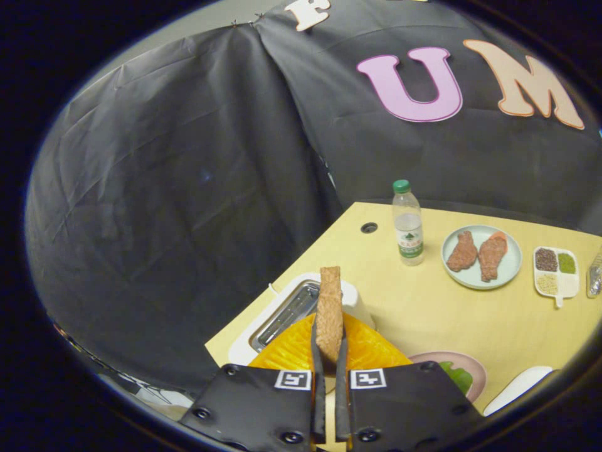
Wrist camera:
Question: Guess how far point (x=413, y=191) is from the lens. Measure in inches. A rough figure will do. Digits only.
Answer: 23

Question: Distance of the toaster at (x=285, y=311) relative to point (x=194, y=239) (inches)? A rough figure will do. Digits only.
Answer: 18

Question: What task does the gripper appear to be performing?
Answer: Handling bread at a toaster

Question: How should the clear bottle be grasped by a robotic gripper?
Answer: It should be held gently around its body and kept upright so that it is neither crushed nor tipped over.

Question: Is point (x=194, y=239) more remote from the camera than the toaster at (x=285, y=311)? Yes or no?
Answer: yes

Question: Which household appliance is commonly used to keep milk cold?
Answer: A refrigerator

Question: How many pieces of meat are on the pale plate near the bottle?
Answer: There are two pieces of meat on the plate.

